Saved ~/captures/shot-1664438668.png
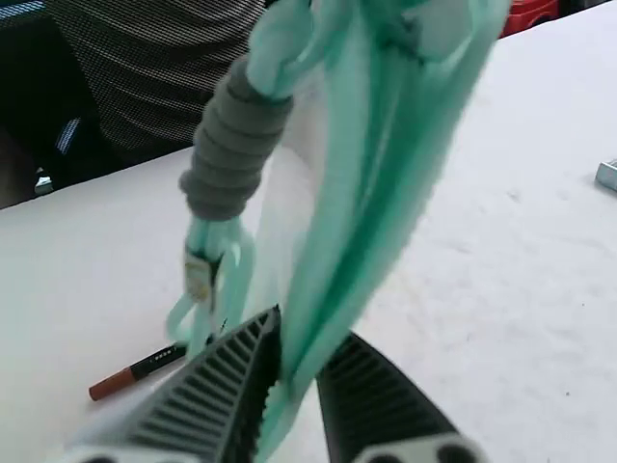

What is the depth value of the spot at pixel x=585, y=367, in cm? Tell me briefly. Its depth is about 23.3 cm.
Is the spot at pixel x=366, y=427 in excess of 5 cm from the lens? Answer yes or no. yes
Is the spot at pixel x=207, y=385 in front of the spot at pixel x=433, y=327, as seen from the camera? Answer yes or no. yes
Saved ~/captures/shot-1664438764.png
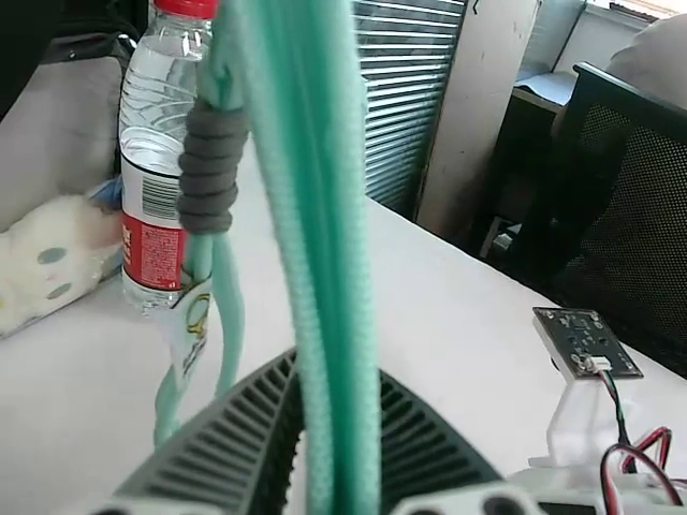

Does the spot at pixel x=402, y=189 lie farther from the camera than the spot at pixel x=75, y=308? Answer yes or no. yes
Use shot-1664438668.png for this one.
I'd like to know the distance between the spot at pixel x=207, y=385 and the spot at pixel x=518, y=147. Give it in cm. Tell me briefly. approx 39.1 cm
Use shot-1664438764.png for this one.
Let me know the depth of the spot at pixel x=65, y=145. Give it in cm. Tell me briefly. 27.3 cm.
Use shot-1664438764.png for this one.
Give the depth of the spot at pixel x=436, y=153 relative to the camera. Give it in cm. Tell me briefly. Roughly 109.9 cm.
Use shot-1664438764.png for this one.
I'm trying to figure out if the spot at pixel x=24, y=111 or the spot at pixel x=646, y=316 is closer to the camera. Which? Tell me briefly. Should be the spot at pixel x=24, y=111.
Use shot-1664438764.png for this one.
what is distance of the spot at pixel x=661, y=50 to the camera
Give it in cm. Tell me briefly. I'd estimate 71.8 cm.
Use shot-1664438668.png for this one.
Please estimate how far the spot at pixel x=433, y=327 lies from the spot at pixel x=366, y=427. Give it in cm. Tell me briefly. Best guess: 19.2 cm.
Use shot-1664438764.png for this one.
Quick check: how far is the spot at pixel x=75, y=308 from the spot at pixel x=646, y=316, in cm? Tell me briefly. About 66.9 cm apart.
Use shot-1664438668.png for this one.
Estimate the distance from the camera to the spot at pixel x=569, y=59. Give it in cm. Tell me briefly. Maybe 52.6 cm.
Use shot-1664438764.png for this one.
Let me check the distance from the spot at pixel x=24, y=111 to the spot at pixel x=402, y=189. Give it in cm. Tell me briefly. About 91.5 cm apart.
